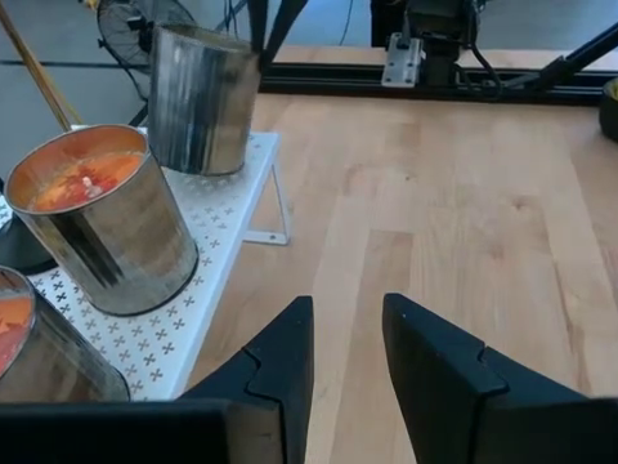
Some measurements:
1. What distance is the metal cup at (x=206, y=72) from the robot's fingertips? No need to be exact.
Distance is 211 mm.
2. With 70 mm more along my pointing direction, would I still be short of the round candle jar at (x=131, y=255)? (yes/no)
Yes
3. teleop check: sideways distance from claw to the round candle jar at (x=131, y=255)? No need to be exact.
About 105 mm to the left.
